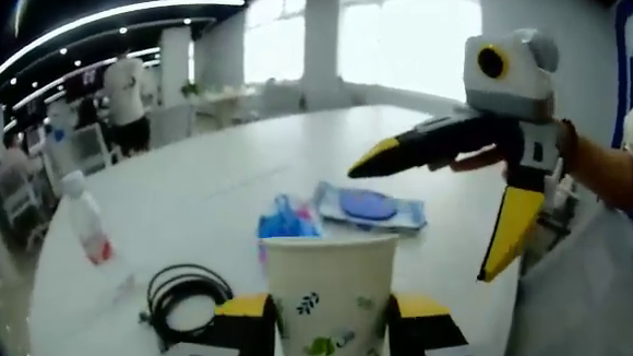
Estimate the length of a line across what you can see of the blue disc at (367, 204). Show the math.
Physical span ≈ 10.6 cm
Edges: (340, 203), (396, 207)
Apparent span = sqrt((396 - 340)^2 + (207 - 203)^2) = 56 px
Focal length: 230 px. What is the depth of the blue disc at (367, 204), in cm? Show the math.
Distance from the camera = focal length * physical span / apparent span = 230 * 10.6 / 56 = 43.5 cm
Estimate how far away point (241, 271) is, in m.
0.283
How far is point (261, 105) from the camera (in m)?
2.472
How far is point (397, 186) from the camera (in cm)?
52.1
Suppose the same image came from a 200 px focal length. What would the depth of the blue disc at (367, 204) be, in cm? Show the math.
Distance from the camera = focal length * physical span / apparent span = 200 * 10.6 / 56 = 37.9 cm
